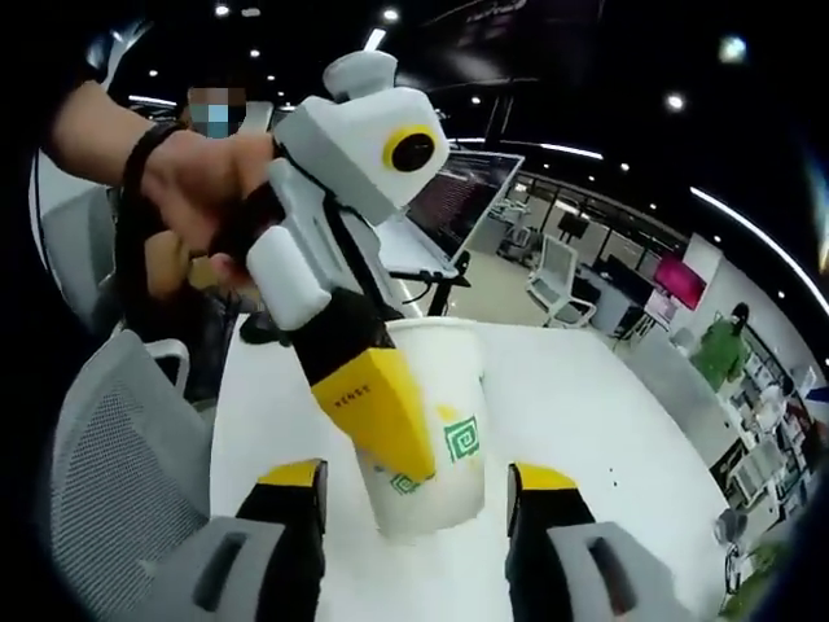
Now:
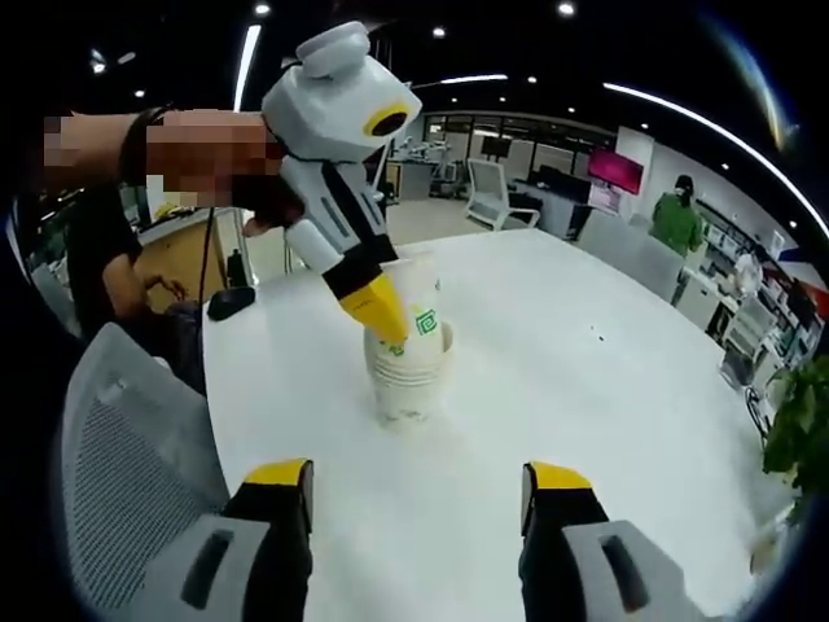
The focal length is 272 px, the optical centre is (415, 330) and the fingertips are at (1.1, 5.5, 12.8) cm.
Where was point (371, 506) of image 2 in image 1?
[361, 602]
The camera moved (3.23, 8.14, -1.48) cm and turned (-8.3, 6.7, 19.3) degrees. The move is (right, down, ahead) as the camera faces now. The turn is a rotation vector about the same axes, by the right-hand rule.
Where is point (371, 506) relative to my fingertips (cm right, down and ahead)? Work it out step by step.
Match in image 1: (361, 602)
Lens distortion: too large to triangulate
Depth by eye ≈ 20.1 cm
Right of the camera ≈ -3.9 cm
Down from the camera ≈ 15.4 cm
From the fingertips = (right, down, depth) - fingertips = (-3.9, 15.4, 20.1) - (1.1, 5.5, 12.8) = (-5.0, 9.9, 7.3) cm
Would the fingertips close on that exact spot? no
